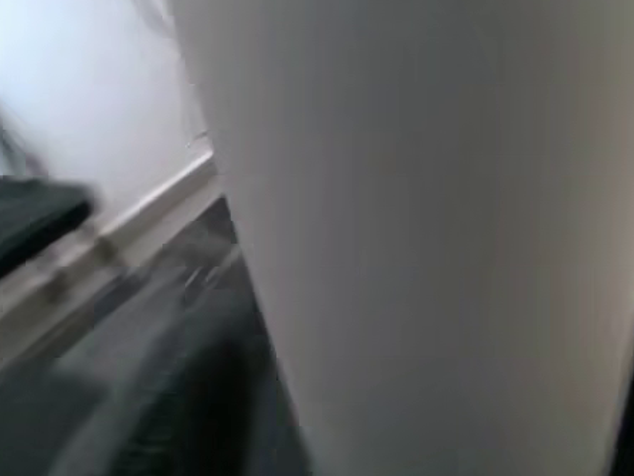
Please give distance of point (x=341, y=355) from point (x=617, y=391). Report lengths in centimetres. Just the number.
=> 3.1
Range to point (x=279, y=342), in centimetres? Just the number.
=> 6.1
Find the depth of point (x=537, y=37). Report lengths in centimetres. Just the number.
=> 4.2
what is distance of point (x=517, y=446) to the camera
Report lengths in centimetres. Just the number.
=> 5.6
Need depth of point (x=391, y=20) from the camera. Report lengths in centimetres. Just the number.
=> 4.3
